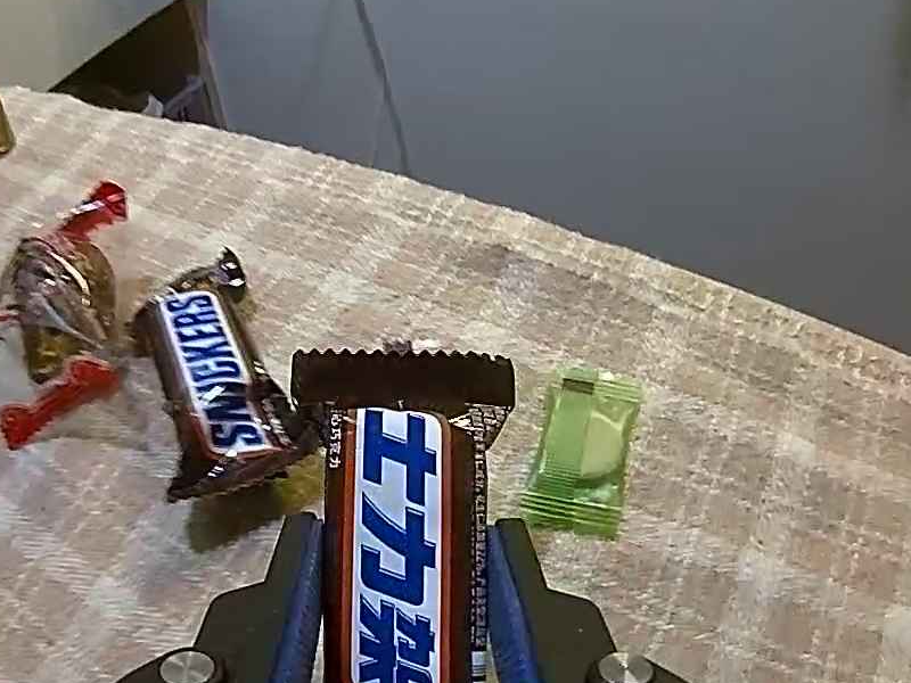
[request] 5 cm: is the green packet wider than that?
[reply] no
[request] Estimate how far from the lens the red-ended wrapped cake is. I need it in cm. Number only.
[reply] 18.2
